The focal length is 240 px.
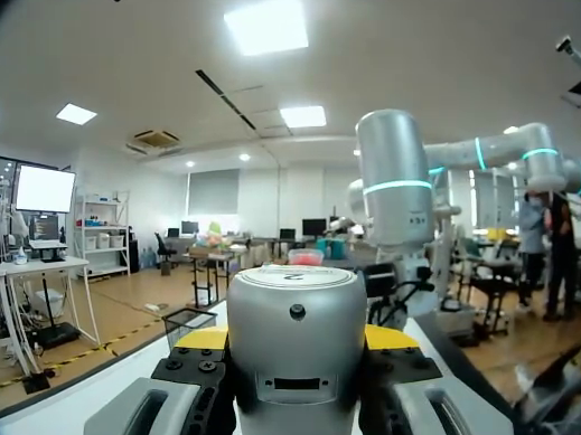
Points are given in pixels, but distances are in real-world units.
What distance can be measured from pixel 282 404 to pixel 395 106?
341.9cm

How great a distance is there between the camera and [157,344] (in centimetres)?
39.5

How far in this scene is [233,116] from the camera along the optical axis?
3.214m

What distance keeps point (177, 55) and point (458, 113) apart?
355.2 centimetres

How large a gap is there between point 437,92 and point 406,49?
35.32 inches

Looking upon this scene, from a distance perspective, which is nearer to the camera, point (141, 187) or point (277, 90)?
point (277, 90)

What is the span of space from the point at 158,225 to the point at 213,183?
5.486 ft

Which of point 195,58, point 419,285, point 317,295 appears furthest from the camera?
point 195,58

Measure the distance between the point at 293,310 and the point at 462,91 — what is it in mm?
3210

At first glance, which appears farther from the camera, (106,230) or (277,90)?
(106,230)

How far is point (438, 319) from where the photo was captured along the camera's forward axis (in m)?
1.550

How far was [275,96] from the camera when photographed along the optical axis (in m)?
2.717

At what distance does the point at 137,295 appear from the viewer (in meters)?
2.774

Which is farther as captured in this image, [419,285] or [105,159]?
[105,159]

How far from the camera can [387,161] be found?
0.919 feet

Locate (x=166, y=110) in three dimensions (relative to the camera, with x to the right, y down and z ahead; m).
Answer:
(-1.726, -1.490, 2.714)

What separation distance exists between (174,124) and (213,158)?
5.124 feet

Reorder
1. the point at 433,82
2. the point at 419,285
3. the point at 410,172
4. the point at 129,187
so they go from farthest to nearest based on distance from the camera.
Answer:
the point at 129,187 → the point at 433,82 → the point at 410,172 → the point at 419,285

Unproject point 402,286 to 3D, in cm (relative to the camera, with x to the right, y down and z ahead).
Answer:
(13.6, 8.5, 25.8)

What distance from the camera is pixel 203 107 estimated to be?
9.311ft

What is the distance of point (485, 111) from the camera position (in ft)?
7.324

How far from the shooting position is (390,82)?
2209 millimetres

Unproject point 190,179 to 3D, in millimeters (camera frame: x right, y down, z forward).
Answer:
(-2483, -956, 5499)
